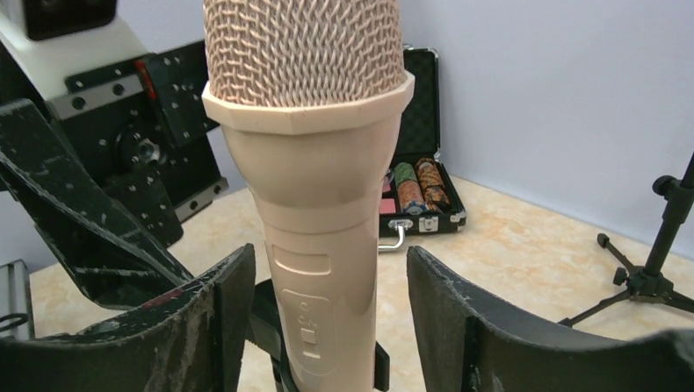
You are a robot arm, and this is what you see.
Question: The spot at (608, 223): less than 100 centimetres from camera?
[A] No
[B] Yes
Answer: B

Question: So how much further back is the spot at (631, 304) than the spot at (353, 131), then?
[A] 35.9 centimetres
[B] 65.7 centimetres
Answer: A

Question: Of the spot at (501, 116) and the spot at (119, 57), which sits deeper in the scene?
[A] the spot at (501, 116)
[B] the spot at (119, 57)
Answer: A

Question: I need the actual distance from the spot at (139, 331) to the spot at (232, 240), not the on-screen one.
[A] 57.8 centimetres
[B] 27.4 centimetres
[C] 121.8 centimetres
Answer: A

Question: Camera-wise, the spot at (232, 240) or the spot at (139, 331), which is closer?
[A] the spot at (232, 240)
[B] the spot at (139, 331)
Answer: B

